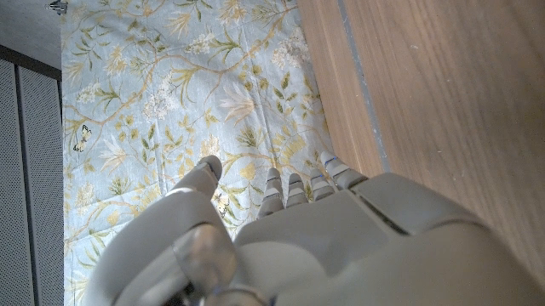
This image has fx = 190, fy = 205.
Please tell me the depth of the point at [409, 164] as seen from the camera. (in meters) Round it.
~0.20 meters
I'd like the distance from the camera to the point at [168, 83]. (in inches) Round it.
~23 inches
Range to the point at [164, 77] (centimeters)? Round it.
~60 centimeters
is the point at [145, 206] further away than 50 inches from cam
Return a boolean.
False
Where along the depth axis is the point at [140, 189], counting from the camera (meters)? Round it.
~0.56 meters
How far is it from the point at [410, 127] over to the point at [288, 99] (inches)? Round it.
~15 inches
